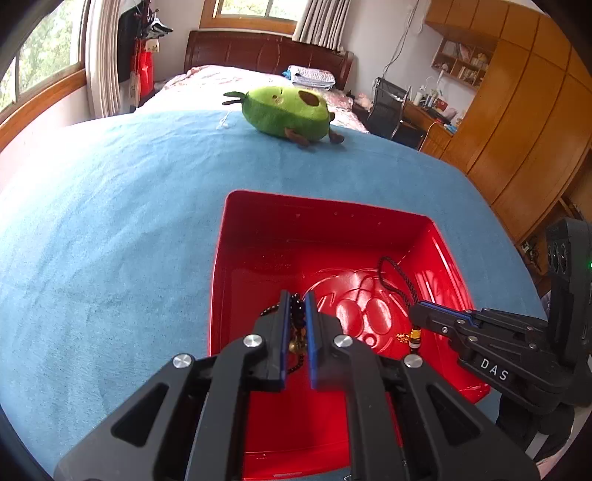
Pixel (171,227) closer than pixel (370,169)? Yes
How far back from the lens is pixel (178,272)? 20.4 centimeters
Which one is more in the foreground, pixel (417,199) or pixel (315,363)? Pixel (315,363)
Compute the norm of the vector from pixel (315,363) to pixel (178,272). 18.4 centimeters
